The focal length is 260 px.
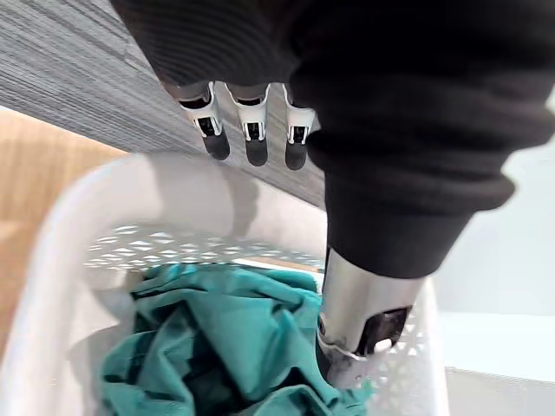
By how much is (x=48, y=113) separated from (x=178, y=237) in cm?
52.4

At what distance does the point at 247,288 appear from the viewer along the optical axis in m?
0.179

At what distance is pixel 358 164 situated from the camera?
5.2 cm

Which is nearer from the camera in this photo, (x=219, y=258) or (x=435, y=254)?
(x=435, y=254)

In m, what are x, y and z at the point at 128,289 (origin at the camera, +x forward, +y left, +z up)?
(0.178, 0.105, -0.050)

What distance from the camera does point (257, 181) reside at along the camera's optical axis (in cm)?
14.4

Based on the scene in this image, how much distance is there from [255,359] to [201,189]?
10.6 centimetres

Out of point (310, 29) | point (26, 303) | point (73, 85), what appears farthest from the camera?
point (73, 85)

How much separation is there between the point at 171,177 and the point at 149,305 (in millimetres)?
110

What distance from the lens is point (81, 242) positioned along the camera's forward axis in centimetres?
11.6

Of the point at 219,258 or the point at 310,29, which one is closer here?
the point at 310,29

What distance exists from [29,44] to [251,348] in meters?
0.657

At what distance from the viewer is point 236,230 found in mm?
149

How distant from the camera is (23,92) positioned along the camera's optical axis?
44.6cm

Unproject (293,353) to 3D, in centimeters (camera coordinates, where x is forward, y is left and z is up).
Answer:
(14.6, -0.6, -7.6)

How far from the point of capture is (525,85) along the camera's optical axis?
0.041 metres

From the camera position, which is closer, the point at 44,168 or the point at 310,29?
the point at 310,29

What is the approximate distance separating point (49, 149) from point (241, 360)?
0.184 metres

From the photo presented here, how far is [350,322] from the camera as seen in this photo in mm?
72

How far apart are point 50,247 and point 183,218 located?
0.053 meters

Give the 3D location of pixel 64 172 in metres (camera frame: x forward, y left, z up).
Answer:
(0.175, 0.146, 0.029)

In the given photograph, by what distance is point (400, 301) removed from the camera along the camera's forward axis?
0.067m

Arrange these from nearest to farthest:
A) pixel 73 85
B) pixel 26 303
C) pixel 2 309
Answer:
pixel 26 303 → pixel 2 309 → pixel 73 85
